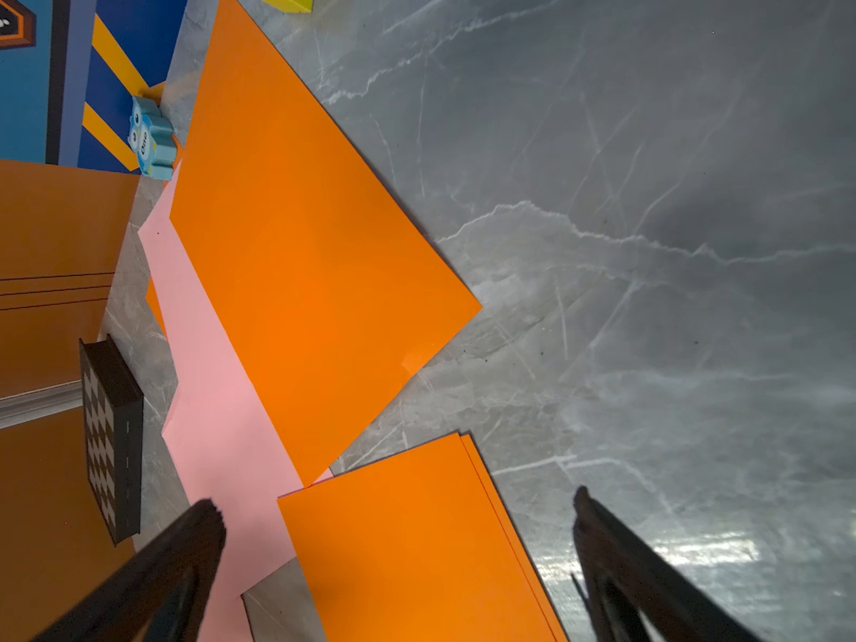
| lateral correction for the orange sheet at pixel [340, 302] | 4 centimetres to the left |
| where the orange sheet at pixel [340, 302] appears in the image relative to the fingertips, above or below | above |
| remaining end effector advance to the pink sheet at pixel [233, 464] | 20 centimetres |
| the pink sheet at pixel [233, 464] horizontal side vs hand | left |
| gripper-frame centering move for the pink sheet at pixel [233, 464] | 17 centimetres to the left / 21 centimetres down |
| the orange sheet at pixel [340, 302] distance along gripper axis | 15 centimetres |
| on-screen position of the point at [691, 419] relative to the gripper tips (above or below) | above |
